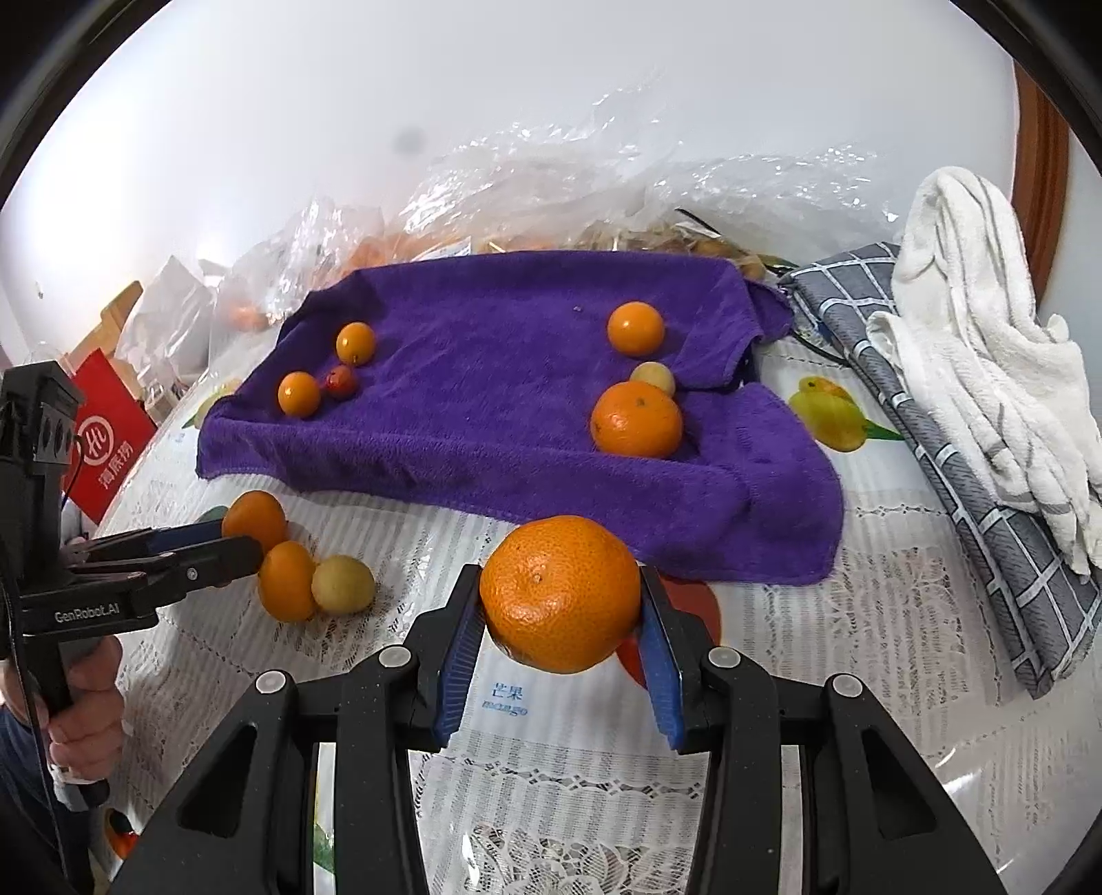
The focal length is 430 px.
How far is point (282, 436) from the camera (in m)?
0.196
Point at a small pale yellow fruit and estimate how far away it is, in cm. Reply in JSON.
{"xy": [342, 585], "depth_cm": 15.4}
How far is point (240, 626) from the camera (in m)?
0.162
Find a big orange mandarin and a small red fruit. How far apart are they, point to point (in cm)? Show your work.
Big orange mandarin: pixel (560, 582), depth ≈ 9.6 cm
Small red fruit: pixel (342, 383), depth ≈ 25.0 cm
Gap in the image plane ≈ 16.5 cm
Depth gap = 25.0 - 9.6 = 15.4 cm
Straight-line distance = √(gap in the image plane² + depth gap²) = √(16.5² + 15.4²) = 22.6 cm
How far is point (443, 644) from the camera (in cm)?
8.1
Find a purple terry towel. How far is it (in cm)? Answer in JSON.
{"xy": [487, 374], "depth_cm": 25.2}
